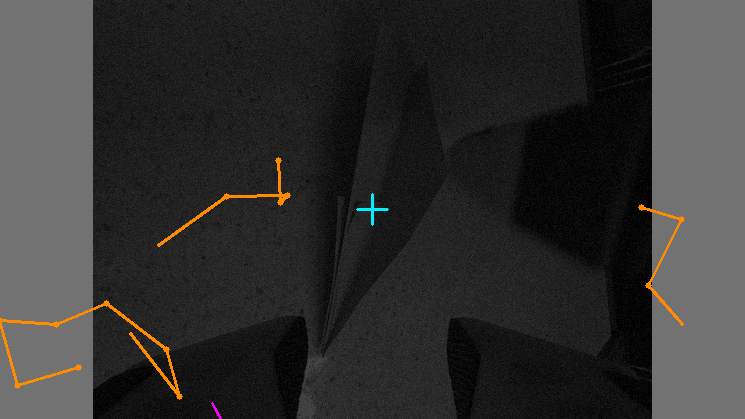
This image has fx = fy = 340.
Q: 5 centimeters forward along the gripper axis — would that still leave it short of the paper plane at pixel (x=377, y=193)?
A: Yes
